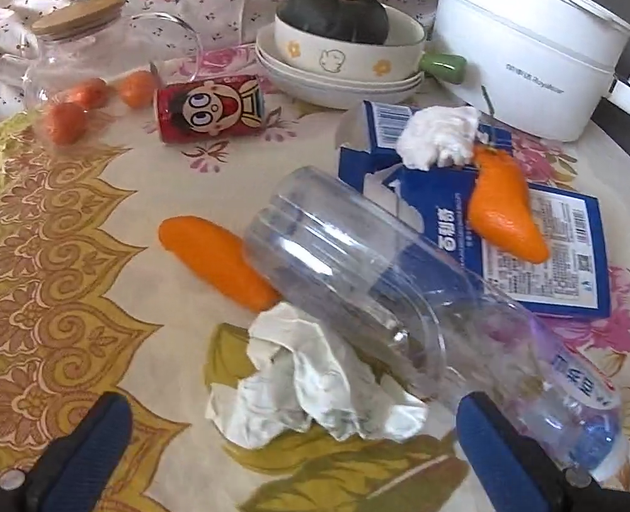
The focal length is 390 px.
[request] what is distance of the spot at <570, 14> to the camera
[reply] 24.2 centimeters
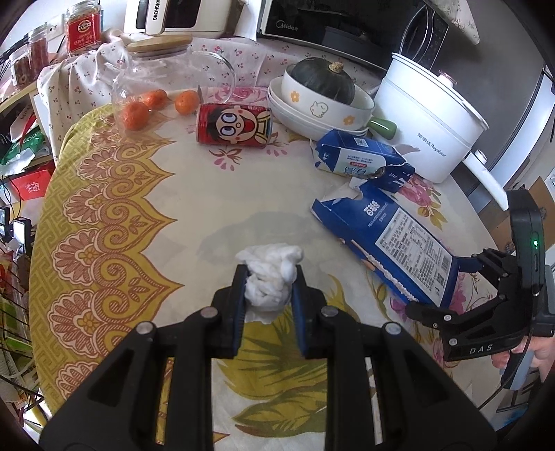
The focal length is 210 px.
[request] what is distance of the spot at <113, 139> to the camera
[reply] 21.7 centimeters
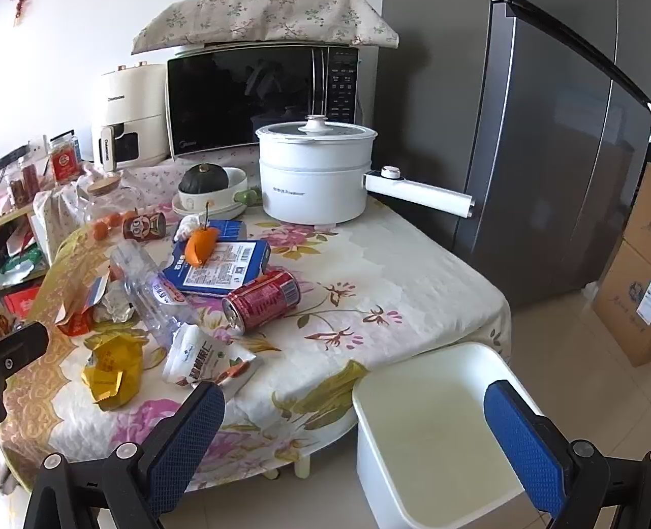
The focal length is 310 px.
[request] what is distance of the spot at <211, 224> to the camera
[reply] 50.2 centimeters
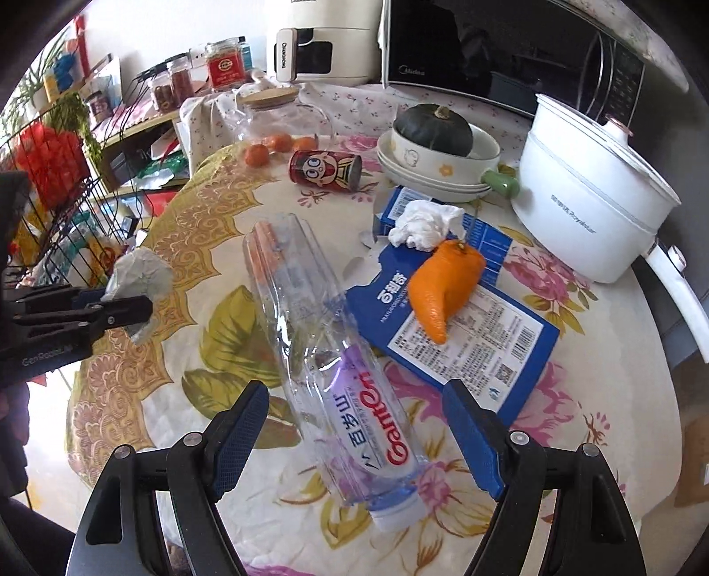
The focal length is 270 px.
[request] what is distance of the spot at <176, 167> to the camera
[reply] 53.8 centimeters
